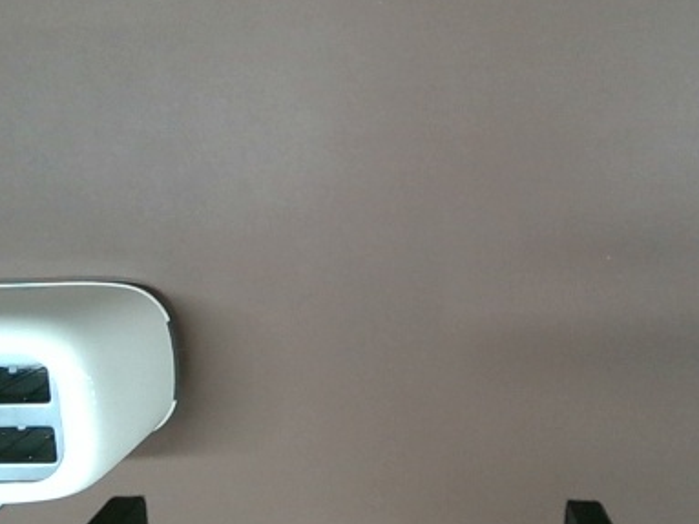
Q: Which one's further back, the surface at column 630, row 433 or the surface at column 42, row 411?
A: The surface at column 630, row 433 is further away.
Q: How far off is the surface at column 453, row 20 from whoever took this picture?
A: Around 57.8 cm.
Q: what is distance of the surface at column 579, row 198 to the camera
A: The depth is 58.4 cm.
Q: dist the surface at column 625, row 139 to the surface at column 453, row 20?
A: Approximately 17.3 cm.
